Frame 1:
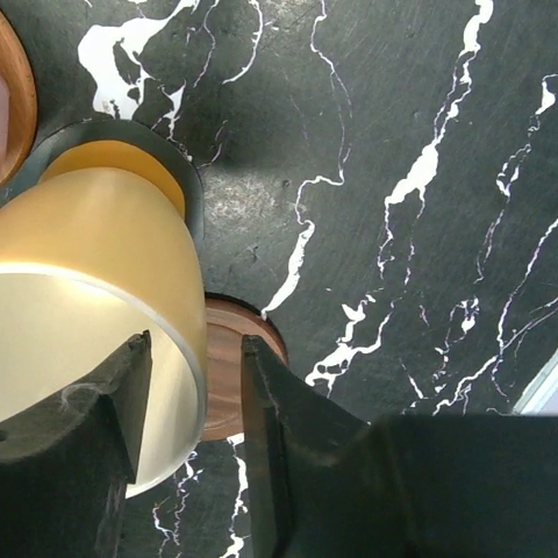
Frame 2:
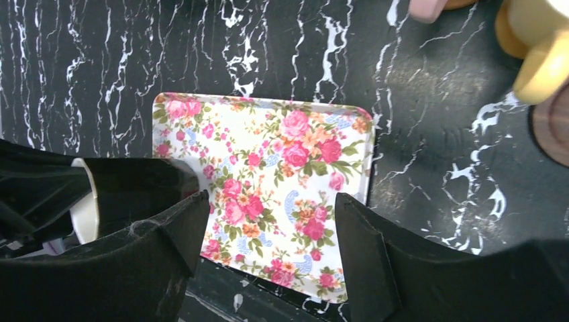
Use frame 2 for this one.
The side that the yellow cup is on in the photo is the right.
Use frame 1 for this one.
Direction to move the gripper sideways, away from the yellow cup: right.
